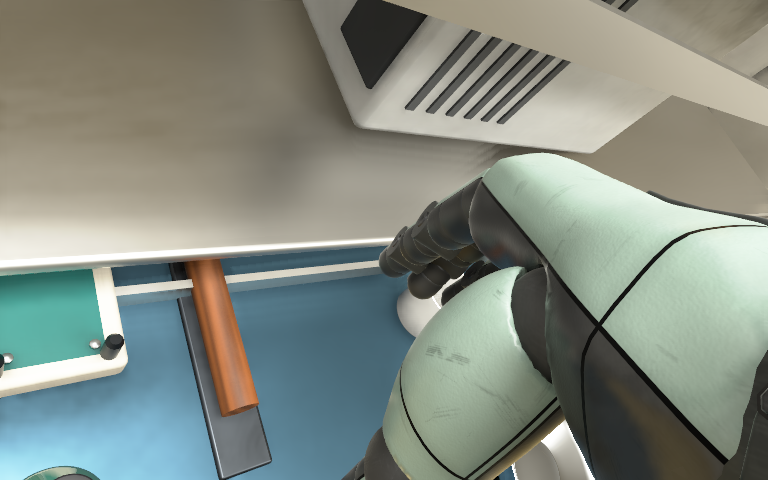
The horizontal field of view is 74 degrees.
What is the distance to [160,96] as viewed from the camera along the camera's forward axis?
22.57 inches

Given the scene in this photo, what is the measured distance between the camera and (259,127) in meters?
0.63

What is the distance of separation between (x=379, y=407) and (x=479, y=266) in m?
0.51

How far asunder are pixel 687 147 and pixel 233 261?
157.5cm

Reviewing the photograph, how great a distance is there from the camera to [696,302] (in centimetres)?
6.1

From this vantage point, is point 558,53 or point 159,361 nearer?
point 558,53

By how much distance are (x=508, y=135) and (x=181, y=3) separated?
1.767 feet

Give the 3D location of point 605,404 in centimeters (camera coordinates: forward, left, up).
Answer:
(6.5, -2.8, -2.1)

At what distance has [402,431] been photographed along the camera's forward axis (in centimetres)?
9.9

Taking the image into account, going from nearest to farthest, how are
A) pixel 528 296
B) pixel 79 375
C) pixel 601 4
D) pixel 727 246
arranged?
pixel 727 246 < pixel 528 296 < pixel 601 4 < pixel 79 375

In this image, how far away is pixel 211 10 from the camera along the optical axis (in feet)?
2.28

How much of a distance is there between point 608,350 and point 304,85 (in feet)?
2.34

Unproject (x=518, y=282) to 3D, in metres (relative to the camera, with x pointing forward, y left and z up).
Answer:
(0.093, -0.024, -0.008)

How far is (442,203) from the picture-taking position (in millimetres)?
168

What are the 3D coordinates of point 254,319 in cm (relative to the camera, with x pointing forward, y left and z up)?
(63.4, 16.0, -9.9)

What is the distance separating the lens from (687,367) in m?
0.06

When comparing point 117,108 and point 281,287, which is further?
point 281,287

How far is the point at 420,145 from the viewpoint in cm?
81.1

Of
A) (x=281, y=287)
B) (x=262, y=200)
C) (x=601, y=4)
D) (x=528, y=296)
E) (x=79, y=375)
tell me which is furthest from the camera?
(x=281, y=287)

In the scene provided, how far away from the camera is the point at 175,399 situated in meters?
0.54

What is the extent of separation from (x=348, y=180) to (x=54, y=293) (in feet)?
1.15

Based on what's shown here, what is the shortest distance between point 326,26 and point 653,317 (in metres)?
0.75

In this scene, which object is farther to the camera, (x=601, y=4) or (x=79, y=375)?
(x=79, y=375)
